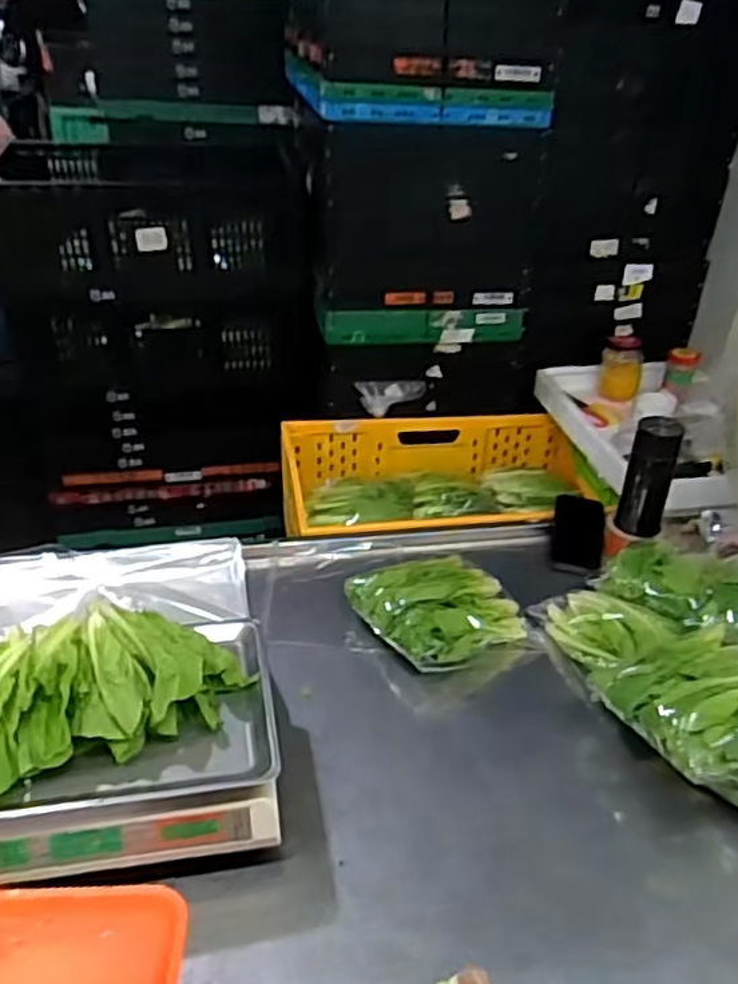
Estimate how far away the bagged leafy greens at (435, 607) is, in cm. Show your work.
Edges: (353, 611), (521, 611)
Real size ≈ 22.6 cm
Size in pixels = 521 - 353 = 168 px
Focal length ≈ 820 px
Depth = focal length × real size / size in pixels = 820 × 22.6 / 168 = 110.3 cm
